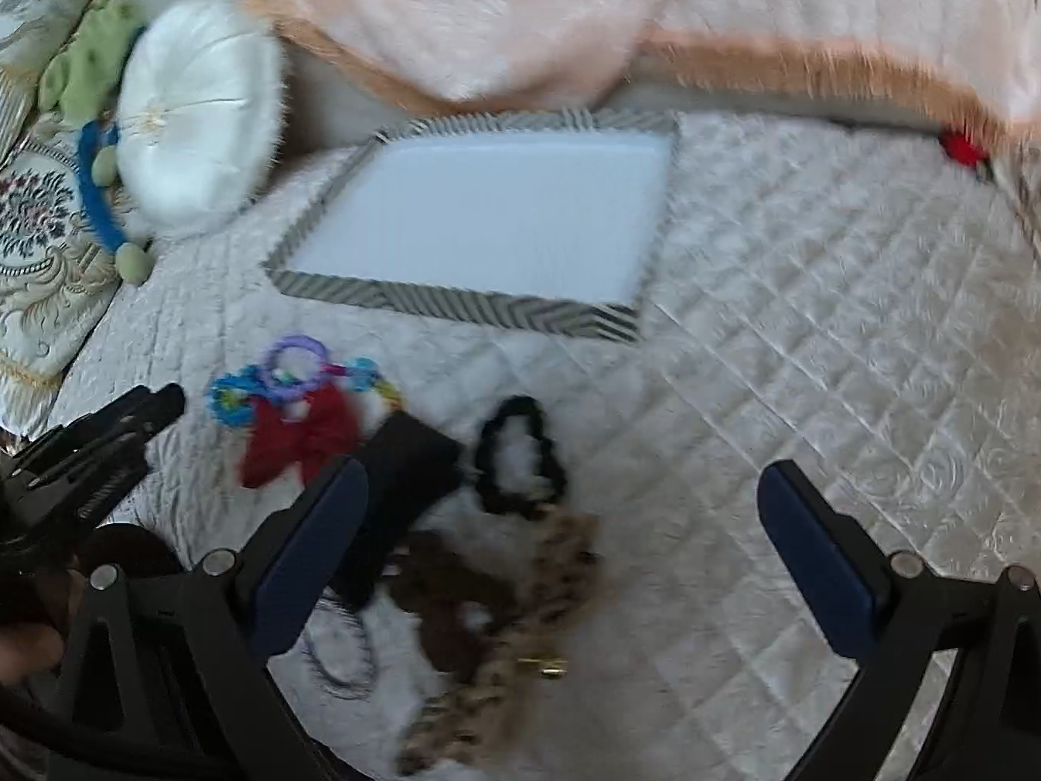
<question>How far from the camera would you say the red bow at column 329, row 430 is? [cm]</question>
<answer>26.0</answer>
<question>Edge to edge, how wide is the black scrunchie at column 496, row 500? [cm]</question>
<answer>4.4</answer>
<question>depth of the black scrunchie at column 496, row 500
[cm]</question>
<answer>23.0</answer>
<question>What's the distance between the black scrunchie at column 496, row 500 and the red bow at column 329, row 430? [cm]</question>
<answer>11.5</answer>
